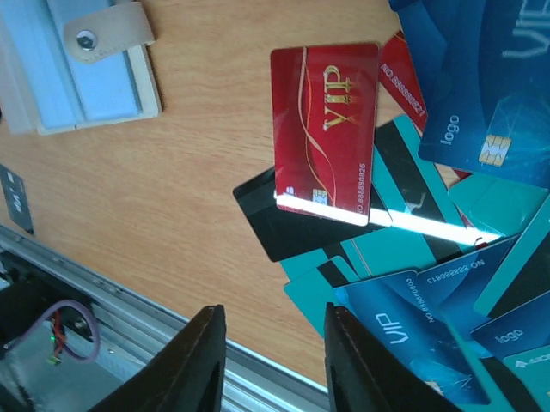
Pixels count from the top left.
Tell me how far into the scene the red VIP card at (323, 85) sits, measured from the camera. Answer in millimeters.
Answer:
Roughly 159 millimeters.
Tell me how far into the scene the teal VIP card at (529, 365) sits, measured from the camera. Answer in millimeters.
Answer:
Roughly 155 millimeters.
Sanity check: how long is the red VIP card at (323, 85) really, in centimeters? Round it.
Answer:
Roughly 9 centimeters.
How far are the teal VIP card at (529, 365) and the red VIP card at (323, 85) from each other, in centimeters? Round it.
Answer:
Roughly 16 centimeters.
